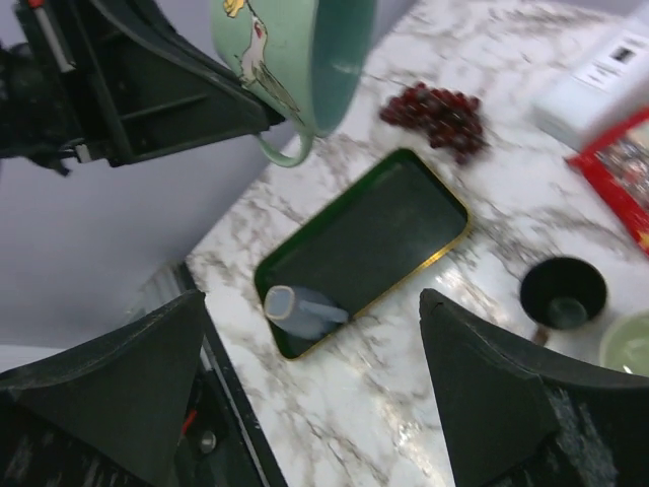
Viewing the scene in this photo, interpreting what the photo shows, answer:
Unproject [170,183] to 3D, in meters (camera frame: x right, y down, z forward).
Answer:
(-0.283, -0.113, 0.717)

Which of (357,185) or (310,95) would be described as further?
(357,185)

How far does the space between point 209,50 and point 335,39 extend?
49.1 centimetres

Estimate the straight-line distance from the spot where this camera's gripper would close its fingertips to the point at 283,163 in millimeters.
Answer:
92

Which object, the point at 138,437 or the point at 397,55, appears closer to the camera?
the point at 138,437

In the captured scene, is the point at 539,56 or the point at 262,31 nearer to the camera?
the point at 262,31

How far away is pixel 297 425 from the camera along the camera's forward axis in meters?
0.52

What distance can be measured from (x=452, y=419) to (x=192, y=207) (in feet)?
2.40

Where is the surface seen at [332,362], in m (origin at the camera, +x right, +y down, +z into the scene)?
(0.006, 0.155, 0.527)

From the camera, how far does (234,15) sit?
0.528 feet

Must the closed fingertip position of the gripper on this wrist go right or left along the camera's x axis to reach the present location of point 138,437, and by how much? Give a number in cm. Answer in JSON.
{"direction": "left", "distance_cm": 4.0}

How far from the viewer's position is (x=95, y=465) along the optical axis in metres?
0.08

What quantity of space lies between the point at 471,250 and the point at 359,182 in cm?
19.6

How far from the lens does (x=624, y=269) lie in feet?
1.28

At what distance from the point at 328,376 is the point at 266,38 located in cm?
44.6

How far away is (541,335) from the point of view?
1.162ft

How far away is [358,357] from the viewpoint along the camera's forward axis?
0.51 meters

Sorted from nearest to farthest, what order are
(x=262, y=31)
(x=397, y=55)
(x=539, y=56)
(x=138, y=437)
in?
(x=138, y=437) < (x=262, y=31) < (x=539, y=56) < (x=397, y=55)

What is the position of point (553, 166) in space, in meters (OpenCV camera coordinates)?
(0.267, -0.093, 0.467)

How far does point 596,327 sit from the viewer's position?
0.38 metres

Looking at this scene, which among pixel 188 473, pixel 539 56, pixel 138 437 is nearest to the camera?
pixel 138 437

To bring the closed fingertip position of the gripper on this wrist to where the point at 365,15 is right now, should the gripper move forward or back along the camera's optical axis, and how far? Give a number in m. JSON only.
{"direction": "forward", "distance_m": 0.053}

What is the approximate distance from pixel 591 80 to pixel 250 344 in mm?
558

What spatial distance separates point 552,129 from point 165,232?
668 millimetres

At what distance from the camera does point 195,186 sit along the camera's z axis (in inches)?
29.37

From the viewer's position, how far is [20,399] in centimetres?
6.0

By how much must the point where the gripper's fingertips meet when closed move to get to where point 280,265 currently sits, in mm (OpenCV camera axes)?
(-69, 12, 491)
